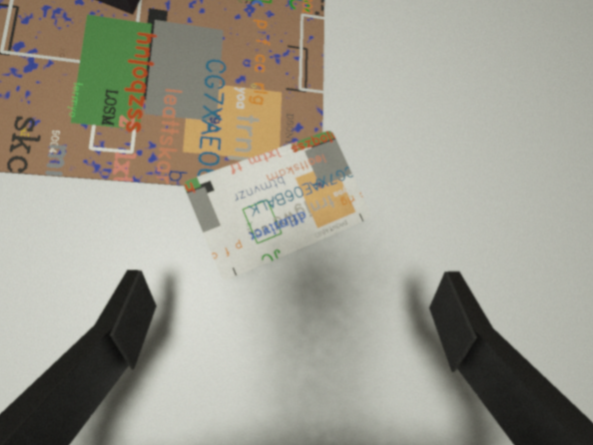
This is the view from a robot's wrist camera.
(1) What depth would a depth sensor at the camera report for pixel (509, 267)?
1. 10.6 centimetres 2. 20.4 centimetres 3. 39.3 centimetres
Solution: 2. 20.4 centimetres
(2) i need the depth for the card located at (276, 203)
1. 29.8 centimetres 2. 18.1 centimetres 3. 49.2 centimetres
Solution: 2. 18.1 centimetres
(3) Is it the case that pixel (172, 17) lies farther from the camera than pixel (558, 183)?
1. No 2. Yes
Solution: 1. No
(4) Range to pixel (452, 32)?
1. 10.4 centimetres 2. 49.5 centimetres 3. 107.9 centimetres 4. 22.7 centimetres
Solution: 4. 22.7 centimetres
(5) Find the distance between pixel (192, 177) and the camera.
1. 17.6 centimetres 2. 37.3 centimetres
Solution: 1. 17.6 centimetres
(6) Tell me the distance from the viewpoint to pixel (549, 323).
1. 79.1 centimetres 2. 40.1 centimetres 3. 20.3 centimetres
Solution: 3. 20.3 centimetres
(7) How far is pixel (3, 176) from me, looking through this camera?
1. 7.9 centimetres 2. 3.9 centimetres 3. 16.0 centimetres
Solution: 3. 16.0 centimetres
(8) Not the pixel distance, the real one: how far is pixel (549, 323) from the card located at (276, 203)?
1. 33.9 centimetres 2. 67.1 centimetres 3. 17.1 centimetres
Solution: 3. 17.1 centimetres
